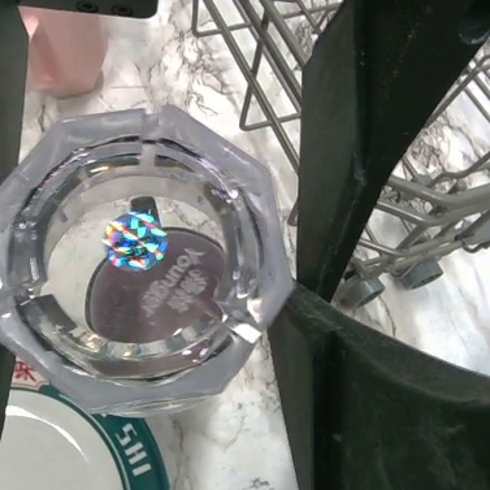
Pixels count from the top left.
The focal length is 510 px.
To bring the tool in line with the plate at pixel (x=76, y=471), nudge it left.
